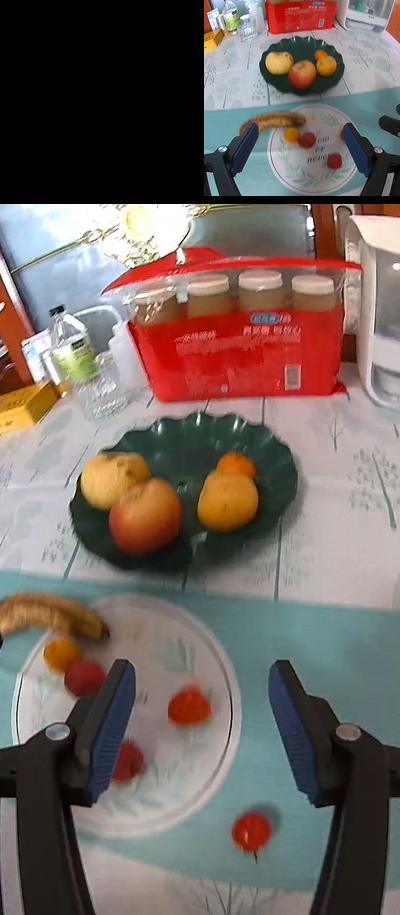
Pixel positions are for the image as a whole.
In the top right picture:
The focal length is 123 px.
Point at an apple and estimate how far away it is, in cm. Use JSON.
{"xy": [302, 74], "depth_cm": 26.6}
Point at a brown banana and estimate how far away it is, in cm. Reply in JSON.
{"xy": [278, 119], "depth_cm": 23.5}
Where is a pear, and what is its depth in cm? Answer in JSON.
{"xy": [279, 62], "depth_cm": 28.7}
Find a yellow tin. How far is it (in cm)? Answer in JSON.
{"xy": [206, 44], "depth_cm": 40.7}
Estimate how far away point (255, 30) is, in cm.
43.1
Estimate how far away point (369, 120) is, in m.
0.262
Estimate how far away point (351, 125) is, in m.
0.104
